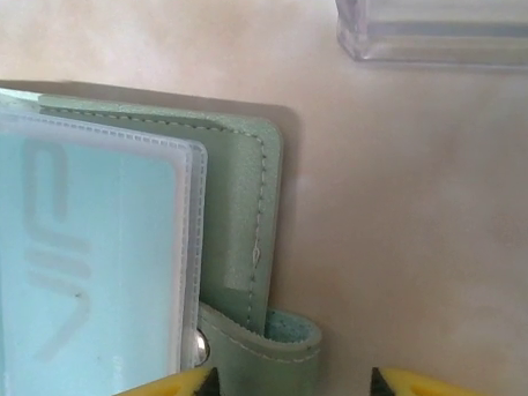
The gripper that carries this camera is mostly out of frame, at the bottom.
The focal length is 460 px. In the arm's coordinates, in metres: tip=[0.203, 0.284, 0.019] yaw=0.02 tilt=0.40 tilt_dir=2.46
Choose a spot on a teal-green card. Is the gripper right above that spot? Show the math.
Teal-green card: pixel (87, 284)
Spot straight below the gripper: (298, 387)
Error right in the picture ≈ -0.052 m
Error up in the picture ≈ 0.018 m
Picture right, in the arm's axes = (cos(yaw), sin(yaw)) = (cos(0.02), sin(0.02)) = (1.000, 0.020)
Picture up, in the arm's axes = (-sin(yaw), cos(yaw)) = (-0.020, 1.000)
Move = error right * picture right + error up * picture up = -0.052 * (1.000, 0.020) + 0.018 * (-0.020, 1.000) = (-0.052, 0.017) m
Goal = tip + move = (0.203, 0.284) + (-0.052, 0.017) = (0.151, 0.301) m
Length of the move = sqrt((-0.052)^2 + 0.017^2) = 0.055 m
Lined up (within 0.02 m)? 0.055 >= 0.02, so no
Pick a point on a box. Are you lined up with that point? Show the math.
Box: pixel (490, 6)
Spot straight below the gripper: (298, 387)
Error right in the picture ≈ 0.032 m
Error up in the picture ≈ 0.074 m
Picture right, in the arm's axes = (cos(yaw), sin(yaw)) = (cos(0.02), sin(0.02)) = (1.000, 0.020)
Picture up, in the arm's axes = (-sin(yaw), cos(yaw)) = (-0.020, 1.000)
Move = error right * picture right + error up * picture up = 0.032 * (1.000, 0.020) + 0.074 * (-0.020, 1.000) = (0.031, 0.075) m
Goal = tip + move = (0.203, 0.284) + (0.031, 0.075) = (0.234, 0.359) m
Length of the move = sqrt(0.031^2 + 0.075^2) = 0.081 m
Lined up (within 0.02 m)? 0.081 >= 0.02, so no
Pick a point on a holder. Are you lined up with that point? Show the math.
Holder: pixel (237, 202)
Spot straight below the gripper: (298, 387)
Error right in the picture ≈ -0.016 m
Error up in the picture ≈ 0.037 m
Picture right, in the arm's axes = (cos(yaw), sin(yaw)) = (cos(0.02), sin(0.02)) = (1.000, 0.020)
Picture up, in the arm's axes = (-sin(yaw), cos(yaw)) = (-0.020, 1.000)
Move = error right * picture right + error up * picture up = -0.016 * (1.000, 0.020) + 0.037 * (-0.020, 1.000) = (-0.017, 0.037) m
Goal = tip + move = (0.203, 0.284) + (-0.017, 0.037) = (0.186, 0.321) m
Length of the move = sqrt((-0.017)^2 + 0.037^2) = 0.041 m
Lined up (within 0.02 m)? 0.041 >= 0.02, so no
